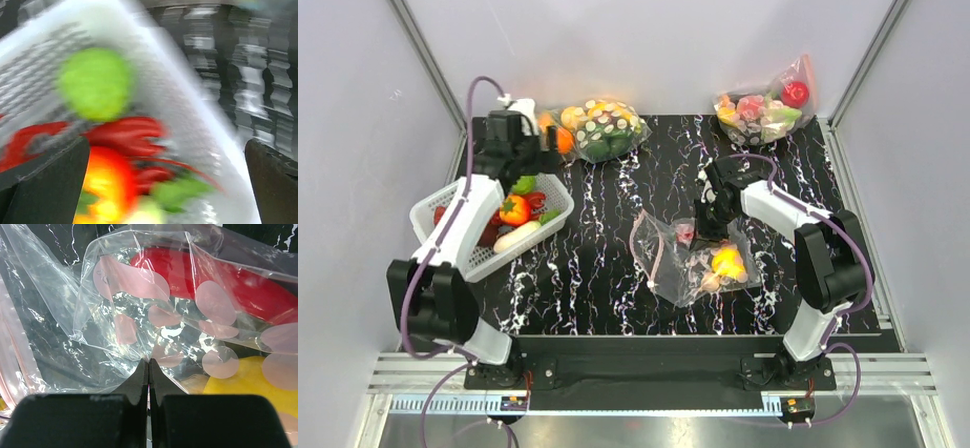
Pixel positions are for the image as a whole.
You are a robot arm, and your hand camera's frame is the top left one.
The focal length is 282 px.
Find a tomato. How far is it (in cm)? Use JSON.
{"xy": [109, 186], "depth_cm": 24.4}
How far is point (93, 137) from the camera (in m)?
0.289
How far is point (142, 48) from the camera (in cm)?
24.3
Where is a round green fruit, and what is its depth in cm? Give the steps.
Position in the image: (94, 83)
Edge pixels: (70, 56), (125, 111)
Size in pixels = √((125 − 70)² + (111 − 56)²) = 78 px
Actual size ≈ 7.6 cm
Depth = focal length × actual size / size in pixels = 282 × 7.6 / 78 = 27.5 cm
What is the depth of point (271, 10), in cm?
35.6
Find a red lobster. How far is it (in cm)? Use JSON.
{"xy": [122, 137], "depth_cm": 29.0}
